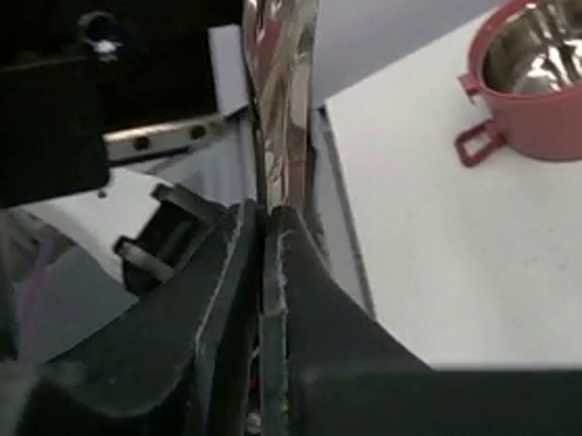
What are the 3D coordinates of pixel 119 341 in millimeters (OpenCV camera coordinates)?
(-18, 12, 86)

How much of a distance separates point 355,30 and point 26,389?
828 mm

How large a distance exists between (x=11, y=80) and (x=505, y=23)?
0.49 m

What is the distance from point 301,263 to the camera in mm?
112

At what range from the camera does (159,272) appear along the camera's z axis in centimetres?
52.5

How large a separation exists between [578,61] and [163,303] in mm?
608

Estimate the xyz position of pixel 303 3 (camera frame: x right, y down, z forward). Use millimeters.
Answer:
(2, -37, 138)

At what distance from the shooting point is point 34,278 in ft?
2.90

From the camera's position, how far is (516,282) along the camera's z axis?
0.56 m

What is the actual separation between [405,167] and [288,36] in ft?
1.85

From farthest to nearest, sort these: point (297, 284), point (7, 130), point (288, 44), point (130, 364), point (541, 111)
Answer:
point (541, 111)
point (7, 130)
point (288, 44)
point (297, 284)
point (130, 364)

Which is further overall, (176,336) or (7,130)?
(7,130)

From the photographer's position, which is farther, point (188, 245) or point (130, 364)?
point (188, 245)

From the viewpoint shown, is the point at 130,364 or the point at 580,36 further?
the point at 580,36

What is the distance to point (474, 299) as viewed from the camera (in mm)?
570

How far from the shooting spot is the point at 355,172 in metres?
0.73

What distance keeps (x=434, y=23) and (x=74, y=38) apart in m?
0.63

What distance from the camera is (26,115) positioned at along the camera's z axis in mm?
260

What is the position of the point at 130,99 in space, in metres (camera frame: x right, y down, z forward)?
(-0.056, -0.041, 0.281)

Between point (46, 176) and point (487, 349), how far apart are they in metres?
0.35

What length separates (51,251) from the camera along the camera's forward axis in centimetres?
90.7

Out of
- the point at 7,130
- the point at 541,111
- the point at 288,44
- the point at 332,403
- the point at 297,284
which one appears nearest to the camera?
the point at 332,403

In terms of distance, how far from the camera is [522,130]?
60.1 centimetres
